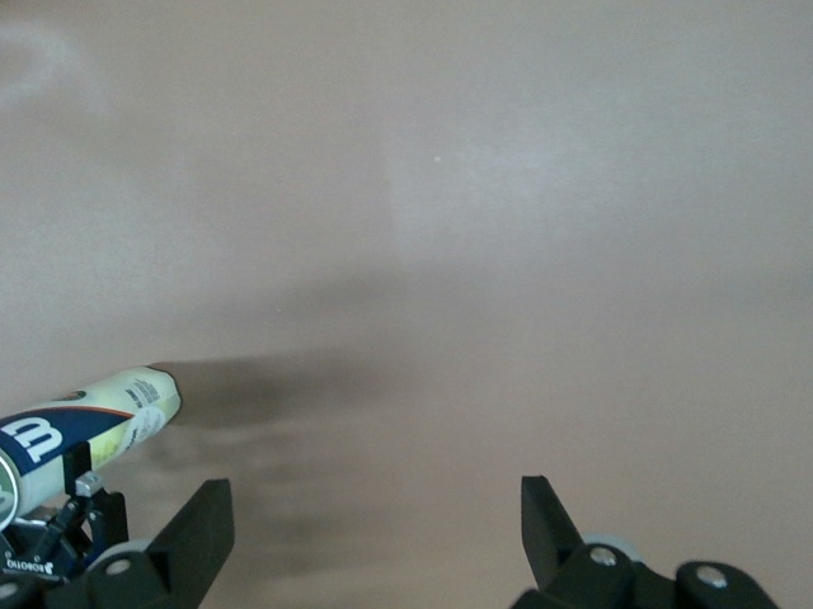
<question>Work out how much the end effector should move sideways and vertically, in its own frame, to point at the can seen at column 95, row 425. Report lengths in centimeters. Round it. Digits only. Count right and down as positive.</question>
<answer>-26, 7</answer>
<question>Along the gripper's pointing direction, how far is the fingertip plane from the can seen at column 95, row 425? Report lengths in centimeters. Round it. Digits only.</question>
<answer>25</answer>
